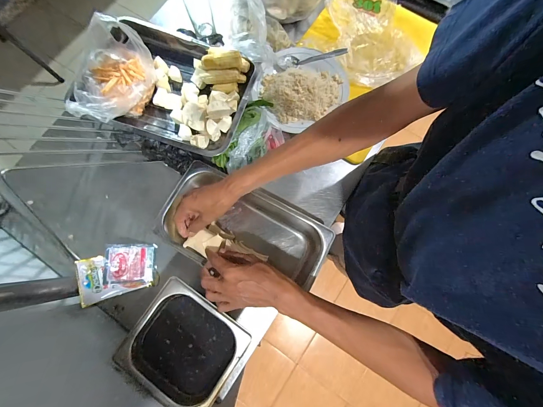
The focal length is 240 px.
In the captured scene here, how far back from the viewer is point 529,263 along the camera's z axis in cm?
18.3

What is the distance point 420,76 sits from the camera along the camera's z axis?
0.258m

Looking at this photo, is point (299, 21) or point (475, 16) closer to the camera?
point (475, 16)

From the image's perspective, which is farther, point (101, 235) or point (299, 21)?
point (299, 21)

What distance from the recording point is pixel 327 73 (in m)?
0.567

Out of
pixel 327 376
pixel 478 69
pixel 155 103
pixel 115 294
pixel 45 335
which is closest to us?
pixel 478 69

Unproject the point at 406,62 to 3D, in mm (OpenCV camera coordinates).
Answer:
(328, -344, 589)

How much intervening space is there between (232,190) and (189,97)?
0.814 ft

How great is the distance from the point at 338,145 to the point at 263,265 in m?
0.217

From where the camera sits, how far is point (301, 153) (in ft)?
1.162

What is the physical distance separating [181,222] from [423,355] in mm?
413

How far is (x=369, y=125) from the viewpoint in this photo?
1.059 feet

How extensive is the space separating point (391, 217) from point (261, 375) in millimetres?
1289

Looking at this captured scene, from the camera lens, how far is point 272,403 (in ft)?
3.883

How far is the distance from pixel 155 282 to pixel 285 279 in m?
0.298

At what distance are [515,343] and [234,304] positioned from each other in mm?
326

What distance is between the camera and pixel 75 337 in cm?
40.2

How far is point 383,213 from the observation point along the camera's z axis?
41.2 cm

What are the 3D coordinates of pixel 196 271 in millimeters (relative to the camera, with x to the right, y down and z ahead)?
(-169, 152, 542)

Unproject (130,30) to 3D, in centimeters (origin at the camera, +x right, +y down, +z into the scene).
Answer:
(-24.8, -30.5, 42.7)

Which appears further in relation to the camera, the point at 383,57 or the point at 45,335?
the point at 383,57

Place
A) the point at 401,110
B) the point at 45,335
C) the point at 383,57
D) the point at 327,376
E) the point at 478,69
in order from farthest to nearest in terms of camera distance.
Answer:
the point at 327,376
the point at 383,57
the point at 45,335
the point at 401,110
the point at 478,69

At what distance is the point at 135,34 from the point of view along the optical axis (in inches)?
17.27
